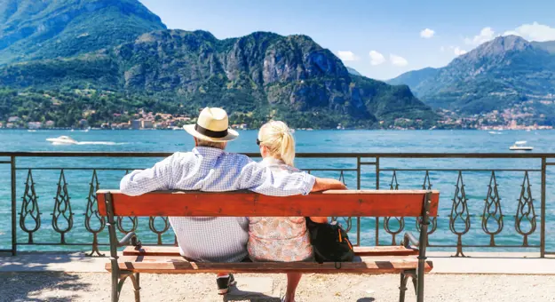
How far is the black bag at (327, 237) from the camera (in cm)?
302.1
